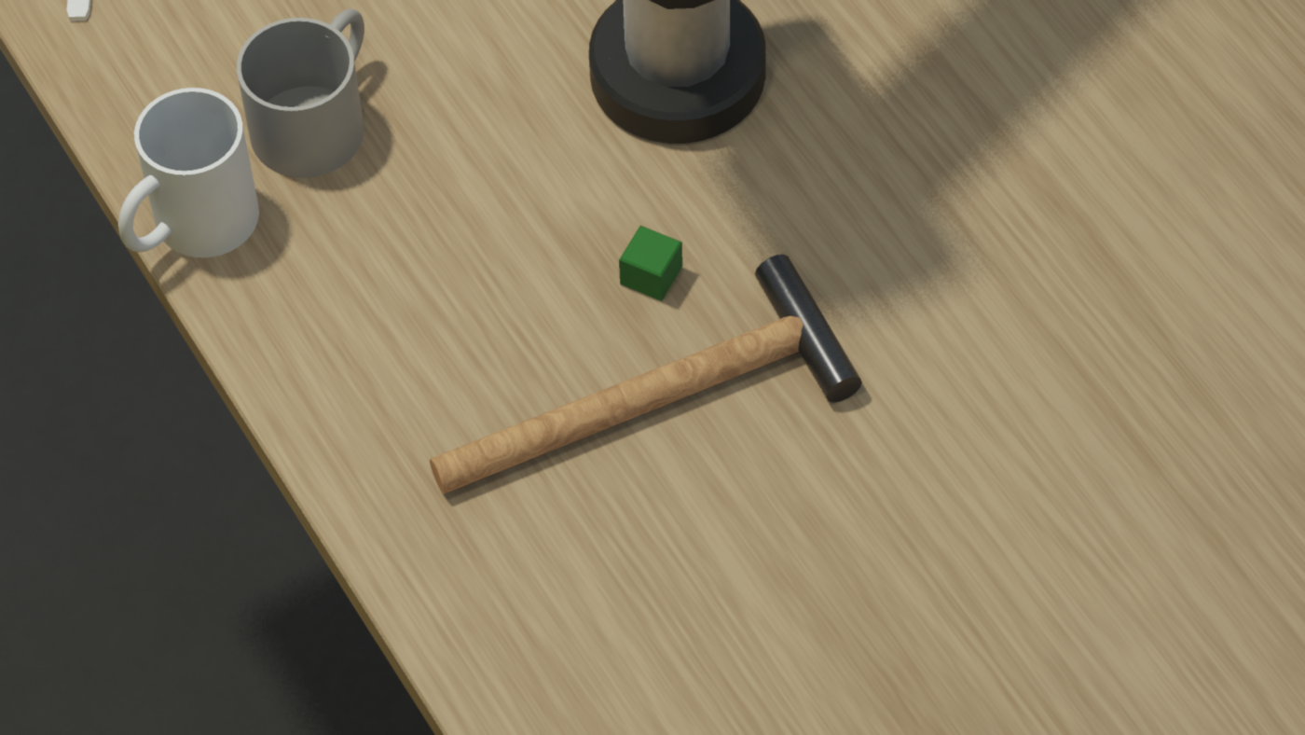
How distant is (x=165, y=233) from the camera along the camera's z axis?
231.5 cm

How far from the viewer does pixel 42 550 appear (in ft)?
10.485

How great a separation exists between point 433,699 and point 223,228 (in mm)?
382

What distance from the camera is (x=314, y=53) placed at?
237.6 cm

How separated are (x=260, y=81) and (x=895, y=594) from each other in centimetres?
59.1

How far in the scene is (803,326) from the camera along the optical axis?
2265mm

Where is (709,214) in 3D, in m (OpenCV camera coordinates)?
(0.040, -0.106, 2.347)

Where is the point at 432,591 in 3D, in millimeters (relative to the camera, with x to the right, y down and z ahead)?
(-143, 146, 2188)

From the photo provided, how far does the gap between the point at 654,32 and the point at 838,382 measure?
0.922 feet

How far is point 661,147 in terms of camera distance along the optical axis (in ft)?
7.805

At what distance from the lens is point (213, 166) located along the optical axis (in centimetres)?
225.6

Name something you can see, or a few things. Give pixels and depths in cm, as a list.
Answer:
- hammer (670, 382): 224.4 cm

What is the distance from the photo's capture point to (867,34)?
2.431 m

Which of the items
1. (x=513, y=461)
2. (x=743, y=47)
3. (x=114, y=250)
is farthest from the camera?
(x=114, y=250)

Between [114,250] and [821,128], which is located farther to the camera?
[114,250]

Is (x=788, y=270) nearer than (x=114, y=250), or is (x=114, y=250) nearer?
(x=788, y=270)

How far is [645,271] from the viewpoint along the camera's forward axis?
2.286 metres

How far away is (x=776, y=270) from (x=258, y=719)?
1.001 meters
